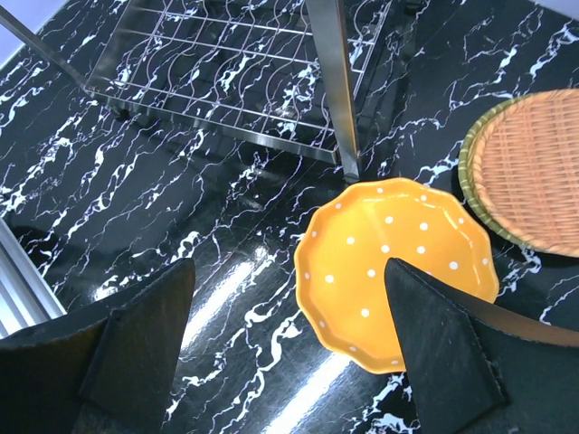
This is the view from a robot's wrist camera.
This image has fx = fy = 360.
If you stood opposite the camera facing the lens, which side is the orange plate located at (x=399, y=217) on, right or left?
Left.
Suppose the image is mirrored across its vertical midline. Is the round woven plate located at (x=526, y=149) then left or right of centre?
Left.
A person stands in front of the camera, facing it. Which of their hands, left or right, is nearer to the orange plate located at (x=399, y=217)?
Left.
